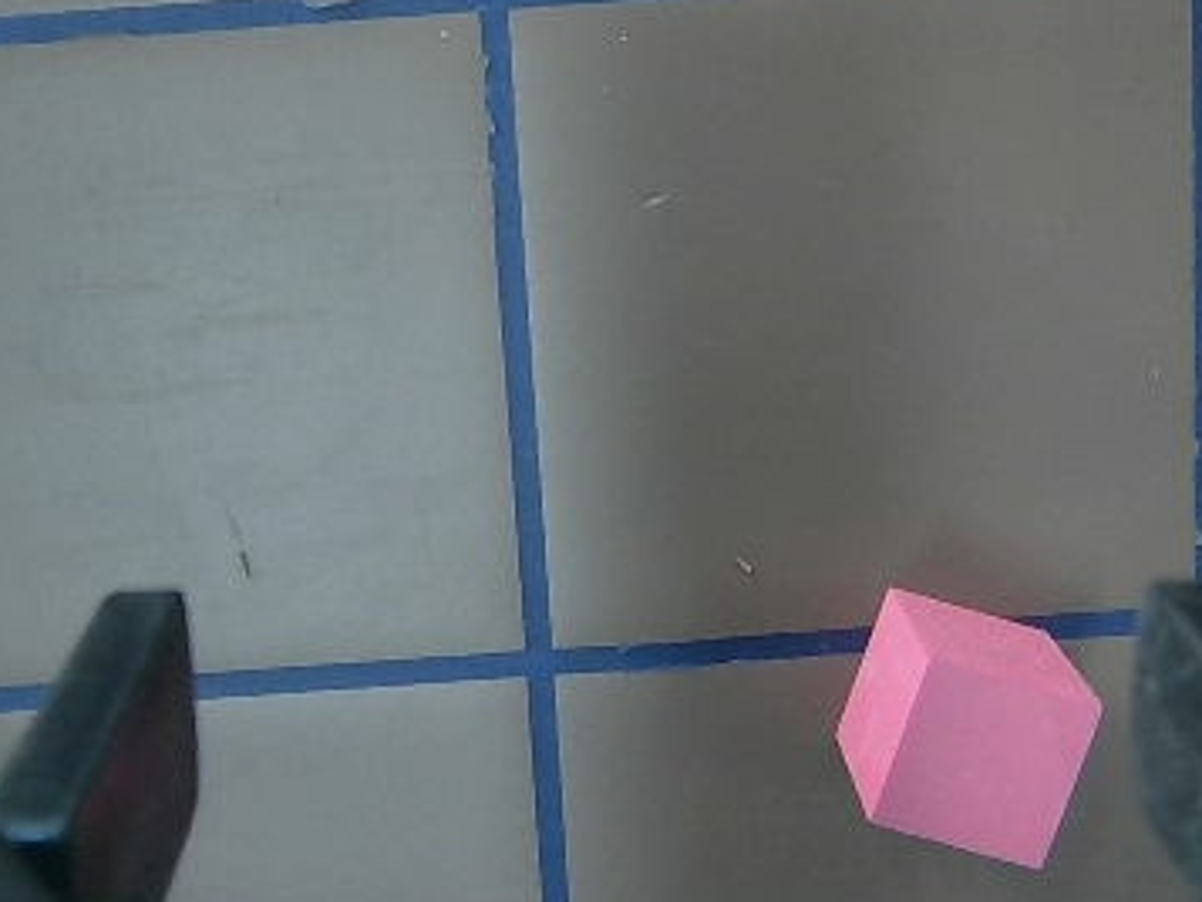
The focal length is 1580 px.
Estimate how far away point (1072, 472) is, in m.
0.553
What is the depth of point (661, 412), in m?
0.550
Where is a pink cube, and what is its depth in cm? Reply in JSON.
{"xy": [967, 725], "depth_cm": 49.5}
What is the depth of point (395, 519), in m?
0.557
